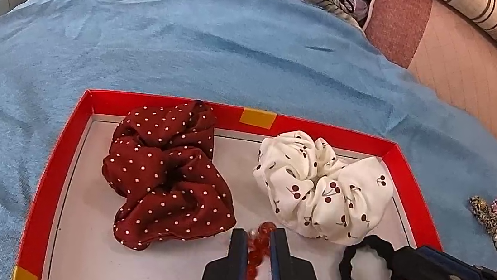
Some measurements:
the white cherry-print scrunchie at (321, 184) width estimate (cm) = 6.0
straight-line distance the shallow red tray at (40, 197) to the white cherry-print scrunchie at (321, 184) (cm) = 15.7
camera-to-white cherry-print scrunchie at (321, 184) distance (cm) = 15.6
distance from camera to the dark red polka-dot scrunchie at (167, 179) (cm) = 14.2
